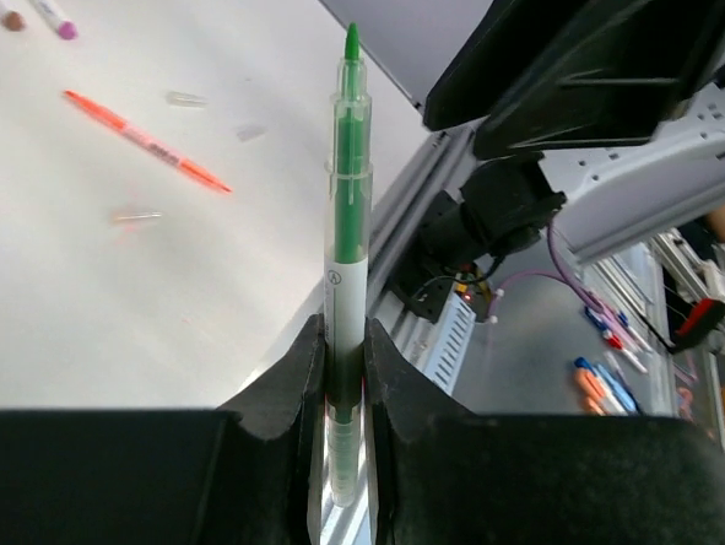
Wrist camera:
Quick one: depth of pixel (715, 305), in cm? Close to 87.3cm.
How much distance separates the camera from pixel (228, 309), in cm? 35.9cm, roughly.
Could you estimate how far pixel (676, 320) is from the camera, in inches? It's about 41.3in away.
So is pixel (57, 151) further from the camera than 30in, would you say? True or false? false
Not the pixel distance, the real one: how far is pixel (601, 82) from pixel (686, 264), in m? Best guess: 1.254m.
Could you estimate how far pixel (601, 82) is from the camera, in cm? Looks like 17.2cm.
